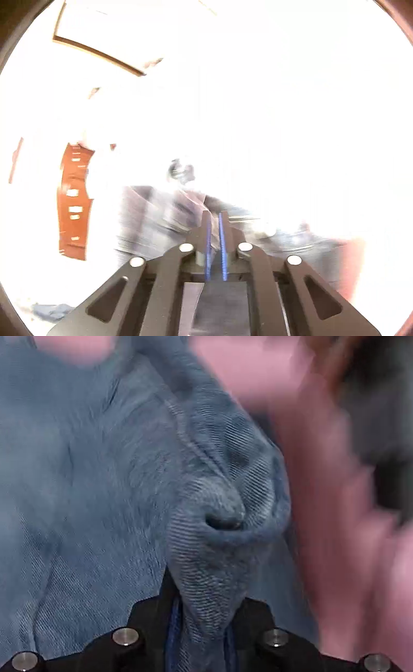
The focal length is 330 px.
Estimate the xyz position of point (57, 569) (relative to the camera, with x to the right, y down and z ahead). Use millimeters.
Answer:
(-109, 48, 225)

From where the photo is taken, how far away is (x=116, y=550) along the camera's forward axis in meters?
0.22

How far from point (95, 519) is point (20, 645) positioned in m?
0.11

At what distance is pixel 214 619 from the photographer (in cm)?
9.3

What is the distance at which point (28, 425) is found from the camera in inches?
10.27

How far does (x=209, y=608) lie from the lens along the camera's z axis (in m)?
0.09

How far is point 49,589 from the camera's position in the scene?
0.720 feet

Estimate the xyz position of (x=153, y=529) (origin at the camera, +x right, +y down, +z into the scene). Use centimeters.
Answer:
(-3.4, 1.6, 21.3)

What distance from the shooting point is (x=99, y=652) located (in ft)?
0.24

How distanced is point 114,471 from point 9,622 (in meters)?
0.14

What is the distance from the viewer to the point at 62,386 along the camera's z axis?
27.0 centimetres

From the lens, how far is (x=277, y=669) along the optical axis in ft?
0.24

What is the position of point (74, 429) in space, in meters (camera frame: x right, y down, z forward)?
(-0.108, -0.060, 0.255)

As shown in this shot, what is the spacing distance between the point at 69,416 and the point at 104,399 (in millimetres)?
36

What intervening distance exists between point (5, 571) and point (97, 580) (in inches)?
3.23

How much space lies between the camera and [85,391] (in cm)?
26.3

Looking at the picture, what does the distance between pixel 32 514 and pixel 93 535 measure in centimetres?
6.0
